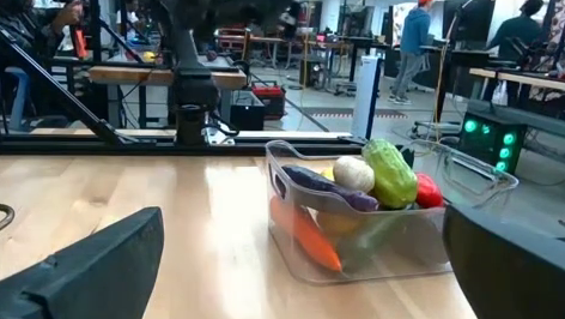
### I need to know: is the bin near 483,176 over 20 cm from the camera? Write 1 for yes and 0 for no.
1

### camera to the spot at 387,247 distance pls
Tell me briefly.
From the viewpoint of this photo, the spot at 387,247 is 40.5 cm away.

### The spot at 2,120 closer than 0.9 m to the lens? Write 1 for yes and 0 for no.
1

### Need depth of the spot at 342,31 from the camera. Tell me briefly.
The distance between the lens and the spot at 342,31 is 501.8 cm.

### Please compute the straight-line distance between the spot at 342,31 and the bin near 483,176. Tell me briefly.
The spot at 342,31 and the bin near 483,176 sit about 485.6 cm from each other.

